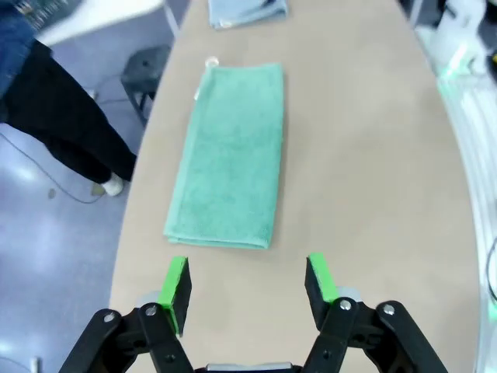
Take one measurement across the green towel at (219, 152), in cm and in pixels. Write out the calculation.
Actual size ≈ 17.2 cm
Edges: (183, 149), (281, 159)
Size in pixels = sqrt((281 - 183)^2 + (159 - 149)^2) = 99 px
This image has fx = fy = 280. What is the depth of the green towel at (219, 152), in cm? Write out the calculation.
Distance = focal length * actual size / size in pixels = 280 * 17.2 / 99 = 48.6 cm
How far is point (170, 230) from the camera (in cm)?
43.3
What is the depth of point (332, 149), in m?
0.446
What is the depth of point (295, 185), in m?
0.432
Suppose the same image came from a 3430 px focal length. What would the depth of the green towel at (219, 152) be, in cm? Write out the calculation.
Distance = focal length * actual size / size in pixels = 3430 * 17.2 / 99 = 595.9 cm
